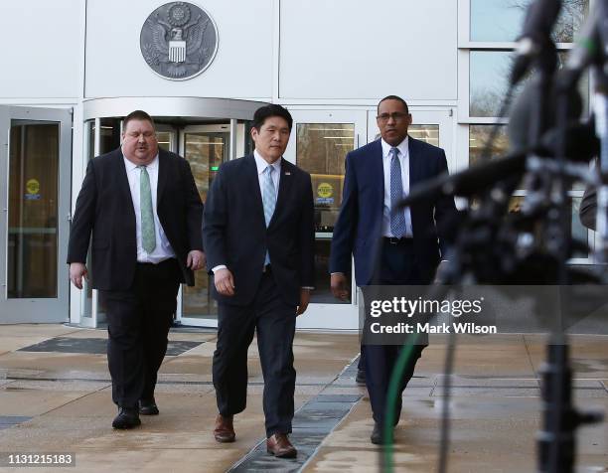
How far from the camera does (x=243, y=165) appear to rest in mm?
5996

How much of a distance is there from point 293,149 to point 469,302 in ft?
12.8

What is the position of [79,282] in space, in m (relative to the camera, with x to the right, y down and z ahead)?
(-1.40, 0.29, 6.74)

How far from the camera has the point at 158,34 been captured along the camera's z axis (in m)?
12.2

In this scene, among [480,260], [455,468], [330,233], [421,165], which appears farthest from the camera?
[330,233]

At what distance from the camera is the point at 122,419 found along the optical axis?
6.32 meters

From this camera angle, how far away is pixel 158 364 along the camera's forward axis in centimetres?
691

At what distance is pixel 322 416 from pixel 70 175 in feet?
22.1

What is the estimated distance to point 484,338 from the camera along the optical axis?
10742 mm

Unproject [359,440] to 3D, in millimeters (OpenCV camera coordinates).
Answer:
(303, 1121, 5918)

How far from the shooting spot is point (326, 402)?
725 cm

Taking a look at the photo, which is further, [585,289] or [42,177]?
[42,177]

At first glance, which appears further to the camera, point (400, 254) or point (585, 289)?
point (400, 254)

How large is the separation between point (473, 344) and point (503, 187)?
8586 millimetres

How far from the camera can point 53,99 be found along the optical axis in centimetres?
1255

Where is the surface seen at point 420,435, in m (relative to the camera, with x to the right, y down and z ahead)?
(0.66, 1.12, 6.06)

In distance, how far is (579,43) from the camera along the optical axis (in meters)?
1.98

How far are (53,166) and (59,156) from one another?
0.53 feet

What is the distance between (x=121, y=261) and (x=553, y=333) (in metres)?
4.75

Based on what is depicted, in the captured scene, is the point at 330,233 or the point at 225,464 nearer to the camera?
the point at 225,464

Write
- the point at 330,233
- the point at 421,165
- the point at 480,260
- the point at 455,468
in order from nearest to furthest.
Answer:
the point at 480,260 → the point at 455,468 → the point at 421,165 → the point at 330,233

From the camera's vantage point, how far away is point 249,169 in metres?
5.97

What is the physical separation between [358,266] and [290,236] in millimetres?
488
